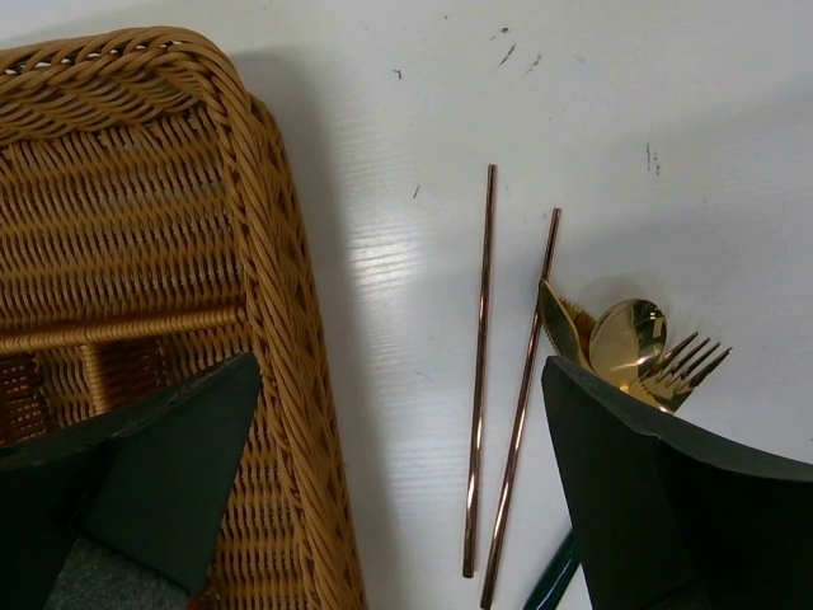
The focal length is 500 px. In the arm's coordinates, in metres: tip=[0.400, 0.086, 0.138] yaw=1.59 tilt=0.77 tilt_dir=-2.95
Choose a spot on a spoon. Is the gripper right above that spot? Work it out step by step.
Spoon: at (628, 339)
Going straight down, the gripper lands at: (446, 311)
Gap right in the picture ~ 0.087 m
Gap up in the picture ~ -0.007 m
Picture right, in the arm's axes = (cos(yaw), sin(yaw)) = (cos(1.59), sin(1.59)) = (-0.019, 1.000)
Picture up, in the arm's axes = (-sin(yaw), cos(yaw)) = (-1.000, -0.019)
Move = gap right * picture right + gap up * picture up = 0.087 * (-0.019, 1.000) + (-0.007) * (-1.000, -0.019) = (0.005, 0.087) m
New position = tip + move = (0.400, 0.086) + (0.005, 0.087) = (0.405, 0.173) m
Length of the move = sqrt(0.005**2 + 0.087**2) = 0.087 m
Lined up (within 0.02 m)? 0.087 >= 0.02, so no
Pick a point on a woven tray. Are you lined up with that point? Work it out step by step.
Woven tray: at (154, 248)
Going straight down, the gripper lands at: (446, 311)
Gap right in the picture ~ -0.163 m
Gap up in the picture ~ 0.033 m
Picture right, in the arm's axes = (cos(yaw), sin(yaw)) = (cos(1.59), sin(1.59)) = (-0.019, 1.000)
Picture up, in the arm's axes = (-sin(yaw), cos(yaw)) = (-1.000, -0.019)
Move = gap right * picture right + gap up * picture up = -0.163 * (-0.019, 1.000) + 0.033 * (-1.000, -0.019) = (-0.030, -0.164) m
New position = tip + move = (0.400, 0.086) + (-0.030, -0.164) = (0.370, -0.078) m
Length of the move = sqrt((-0.030)**2 + (-0.164)**2) = 0.167 m
Lined up (within 0.02 m)? 0.167 >= 0.02, so no
